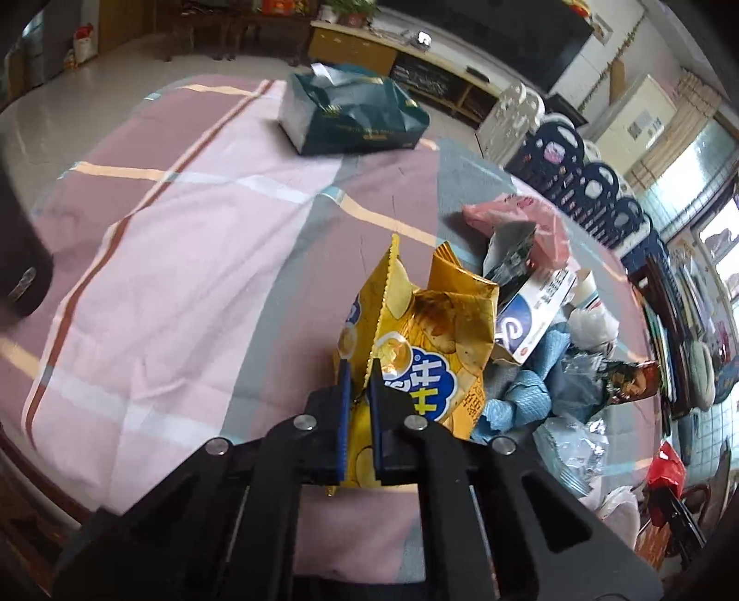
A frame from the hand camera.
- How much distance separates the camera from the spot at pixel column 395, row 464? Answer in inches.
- about 2.5 in
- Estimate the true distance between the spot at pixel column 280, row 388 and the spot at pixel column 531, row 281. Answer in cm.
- about 22.6 cm
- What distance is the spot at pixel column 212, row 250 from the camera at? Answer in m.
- about 0.184 m
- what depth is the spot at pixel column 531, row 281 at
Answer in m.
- about 0.224 m
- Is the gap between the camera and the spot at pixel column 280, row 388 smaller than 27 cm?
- yes
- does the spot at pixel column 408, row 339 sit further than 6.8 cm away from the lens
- yes
